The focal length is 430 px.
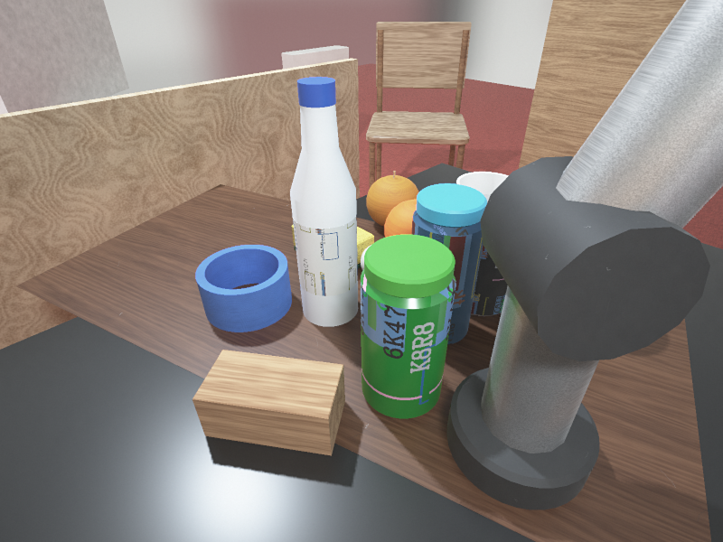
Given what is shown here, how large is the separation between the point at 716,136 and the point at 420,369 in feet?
0.70

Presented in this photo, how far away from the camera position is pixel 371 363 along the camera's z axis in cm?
32.5

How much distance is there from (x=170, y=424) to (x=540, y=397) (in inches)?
11.12

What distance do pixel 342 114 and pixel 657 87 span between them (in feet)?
2.64

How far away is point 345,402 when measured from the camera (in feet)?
1.20

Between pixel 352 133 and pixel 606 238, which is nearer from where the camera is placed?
pixel 606 238

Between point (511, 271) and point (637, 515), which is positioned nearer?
point (511, 271)

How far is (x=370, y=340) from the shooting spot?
314mm

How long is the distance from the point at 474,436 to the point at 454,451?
25 mm

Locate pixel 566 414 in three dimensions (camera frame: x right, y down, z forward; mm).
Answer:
(126, 88, 265)

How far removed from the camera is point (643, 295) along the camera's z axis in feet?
0.65

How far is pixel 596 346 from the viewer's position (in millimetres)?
213

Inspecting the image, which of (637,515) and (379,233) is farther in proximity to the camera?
(379,233)

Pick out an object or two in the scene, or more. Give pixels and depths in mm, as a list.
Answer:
- jar (405, 322): 287 mm
- block (272, 401): 311 mm
- bottle (323, 211): 370 mm

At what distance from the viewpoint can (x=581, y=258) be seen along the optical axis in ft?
0.60

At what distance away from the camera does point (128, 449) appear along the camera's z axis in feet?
1.08

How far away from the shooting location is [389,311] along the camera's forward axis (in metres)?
0.28

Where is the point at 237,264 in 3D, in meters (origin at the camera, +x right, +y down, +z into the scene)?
(-0.141, -0.008, 0.488)
